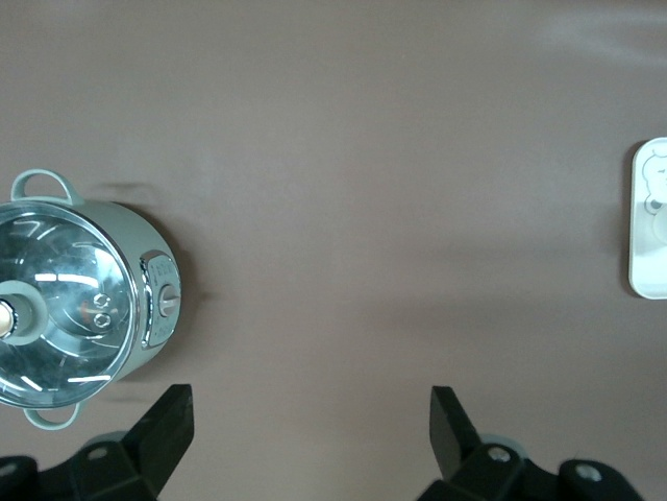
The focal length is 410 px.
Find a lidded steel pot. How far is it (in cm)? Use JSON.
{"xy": [72, 304], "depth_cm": 52.5}
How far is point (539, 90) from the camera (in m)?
0.549
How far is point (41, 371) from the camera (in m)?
0.502
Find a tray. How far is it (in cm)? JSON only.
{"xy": [646, 278], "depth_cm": 56.2}
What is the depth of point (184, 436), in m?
0.144
